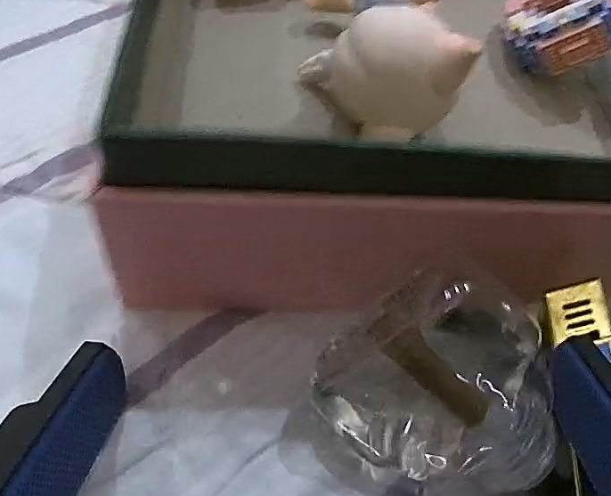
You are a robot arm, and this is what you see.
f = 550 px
Need to know the nearer one: the spot at pixel x=86, y=278 or the spot at pixel x=43, y=487.
A. the spot at pixel x=86, y=278
B. the spot at pixel x=43, y=487
=> B
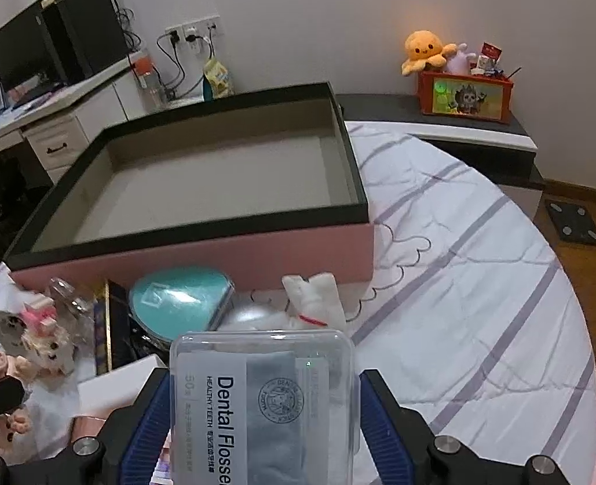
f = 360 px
Need to know the nearer one: the spot at pixel x=314, y=245 or the spot at pixel x=197, y=86.
A. the spot at pixel x=197, y=86
B. the spot at pixel x=314, y=245
=> B
